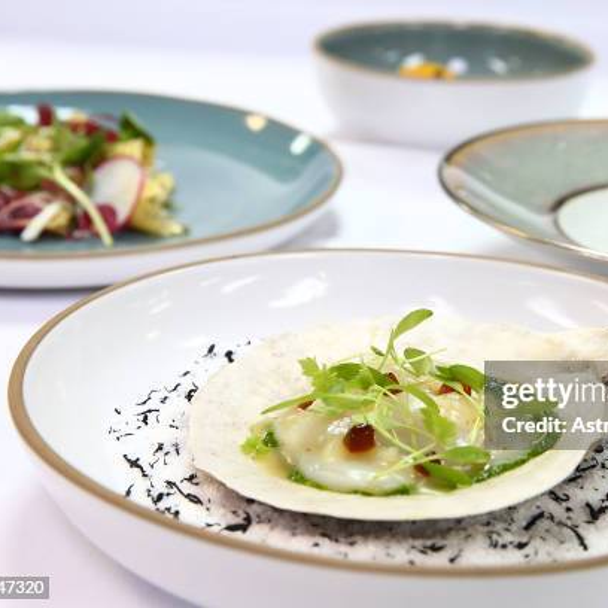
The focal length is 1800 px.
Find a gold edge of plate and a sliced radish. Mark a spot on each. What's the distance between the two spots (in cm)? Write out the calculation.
Gold edge of plate: at (431, 571), depth ≈ 50.4 cm
Sliced radish: at (118, 187), depth ≈ 81.8 cm
Offset in the image plane ≈ 18.8 cm
Depth offset = 81.8 − 50.4 = 31.4 cm
Total distance = √(offset in the image plane² + depth offset²) = √(18.8² + 31.4²) = 36.6 cm
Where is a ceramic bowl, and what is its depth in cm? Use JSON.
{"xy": [461, 99], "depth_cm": 95.1}
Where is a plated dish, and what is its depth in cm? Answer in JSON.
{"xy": [382, 419], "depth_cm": 58.1}
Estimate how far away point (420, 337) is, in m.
0.648
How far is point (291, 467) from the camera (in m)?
0.582
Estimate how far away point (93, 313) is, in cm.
63.6
